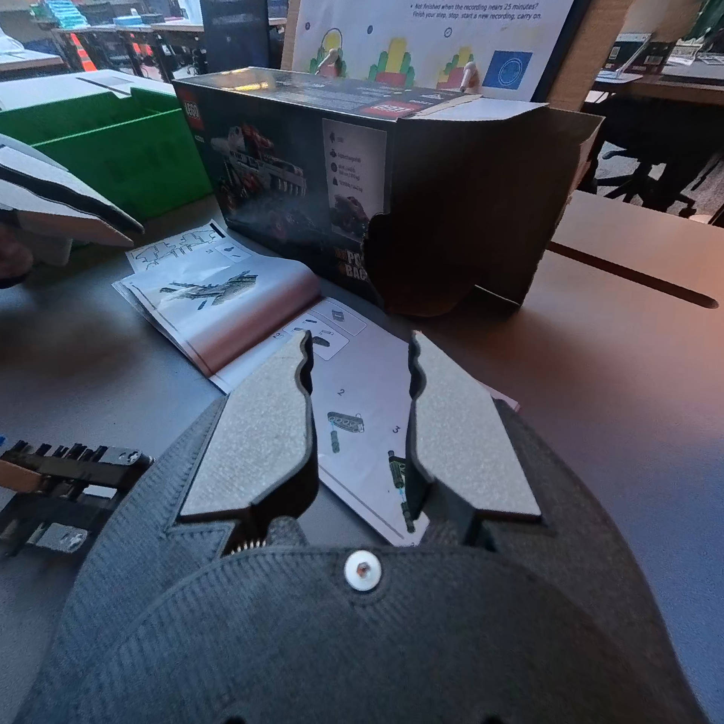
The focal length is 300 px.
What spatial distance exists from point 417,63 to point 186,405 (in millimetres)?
366

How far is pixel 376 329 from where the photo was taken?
263 millimetres

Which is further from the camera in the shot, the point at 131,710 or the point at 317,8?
the point at 317,8

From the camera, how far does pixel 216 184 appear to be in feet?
1.121

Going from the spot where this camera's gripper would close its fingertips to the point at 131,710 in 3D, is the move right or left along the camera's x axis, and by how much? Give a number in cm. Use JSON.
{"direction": "left", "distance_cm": 2.8}

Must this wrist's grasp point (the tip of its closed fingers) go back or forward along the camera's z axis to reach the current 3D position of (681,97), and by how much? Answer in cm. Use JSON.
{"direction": "forward", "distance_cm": 81.6}

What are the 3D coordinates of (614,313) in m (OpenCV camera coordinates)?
(0.225, -0.044, 0.271)

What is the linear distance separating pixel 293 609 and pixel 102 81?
1867 mm

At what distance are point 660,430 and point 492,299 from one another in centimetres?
15.5

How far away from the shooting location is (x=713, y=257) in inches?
12.58

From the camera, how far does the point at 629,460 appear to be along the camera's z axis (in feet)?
0.614

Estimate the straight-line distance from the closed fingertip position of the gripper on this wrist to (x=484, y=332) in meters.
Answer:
0.153

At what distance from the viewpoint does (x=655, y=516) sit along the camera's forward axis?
16.7 centimetres

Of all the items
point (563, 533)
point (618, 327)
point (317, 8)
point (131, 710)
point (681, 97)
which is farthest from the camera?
point (681, 97)

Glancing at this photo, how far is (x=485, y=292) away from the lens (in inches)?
11.61

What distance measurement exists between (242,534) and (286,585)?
18mm

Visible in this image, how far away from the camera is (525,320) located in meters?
0.269

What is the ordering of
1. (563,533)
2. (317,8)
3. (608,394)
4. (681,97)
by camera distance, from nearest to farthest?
(563,533) < (608,394) < (317,8) < (681,97)

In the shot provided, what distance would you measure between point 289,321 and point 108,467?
0.565 ft

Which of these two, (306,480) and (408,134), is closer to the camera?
(306,480)

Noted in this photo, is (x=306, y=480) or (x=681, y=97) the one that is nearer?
(x=306, y=480)

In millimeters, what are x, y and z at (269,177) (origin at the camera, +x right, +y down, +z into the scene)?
(-83, -165, 273)

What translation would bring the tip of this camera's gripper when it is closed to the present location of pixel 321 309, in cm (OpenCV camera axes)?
(-3.7, -3.4, 12.4)

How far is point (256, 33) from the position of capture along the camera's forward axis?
4.050 ft

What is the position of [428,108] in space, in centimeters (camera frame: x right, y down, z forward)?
(4.0, -15.5, 18.6)

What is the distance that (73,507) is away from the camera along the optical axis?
0.121 meters

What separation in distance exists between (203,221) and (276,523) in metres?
0.454
